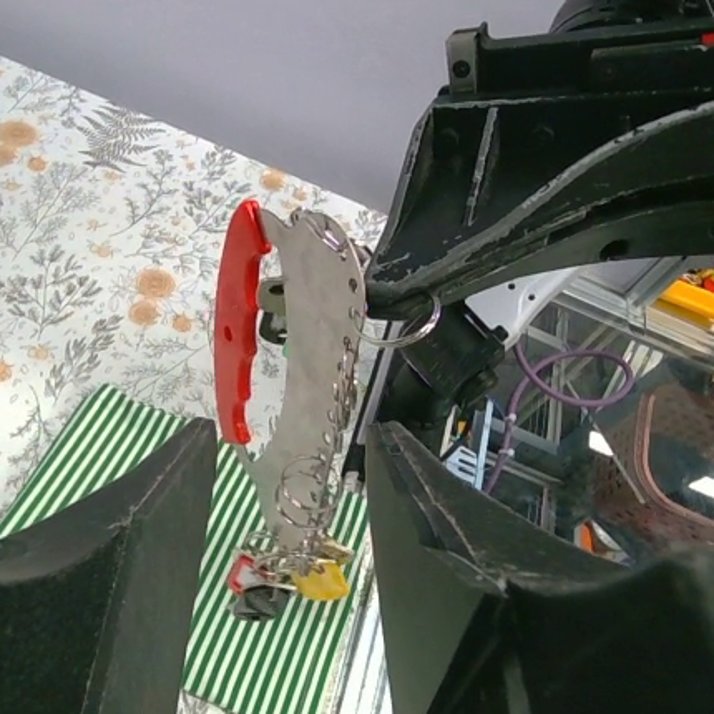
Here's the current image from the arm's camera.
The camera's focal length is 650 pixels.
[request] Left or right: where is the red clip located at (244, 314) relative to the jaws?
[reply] left
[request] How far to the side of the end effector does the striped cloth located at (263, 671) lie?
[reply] left by 2.6 cm
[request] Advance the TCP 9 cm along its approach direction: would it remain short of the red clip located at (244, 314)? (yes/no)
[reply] no
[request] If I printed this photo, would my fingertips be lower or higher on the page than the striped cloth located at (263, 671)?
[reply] higher
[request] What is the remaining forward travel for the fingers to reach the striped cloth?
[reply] 4.2 cm
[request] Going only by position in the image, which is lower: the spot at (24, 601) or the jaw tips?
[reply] the spot at (24, 601)
